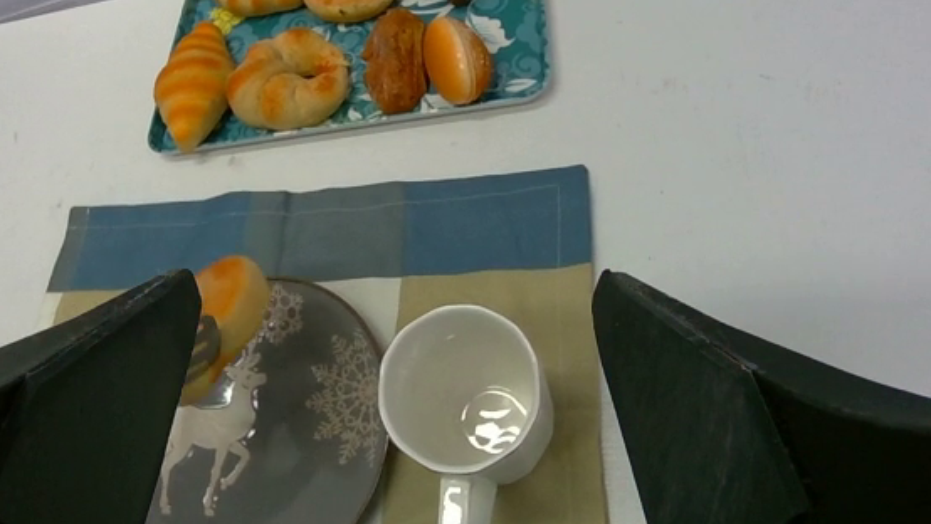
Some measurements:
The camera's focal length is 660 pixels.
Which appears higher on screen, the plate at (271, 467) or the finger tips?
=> The finger tips are higher in the picture.
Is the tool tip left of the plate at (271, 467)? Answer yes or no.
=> No
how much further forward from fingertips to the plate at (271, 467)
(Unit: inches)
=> Still 3 in.
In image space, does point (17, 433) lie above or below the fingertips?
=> In the photo, point (17, 433) is below the fingertips.
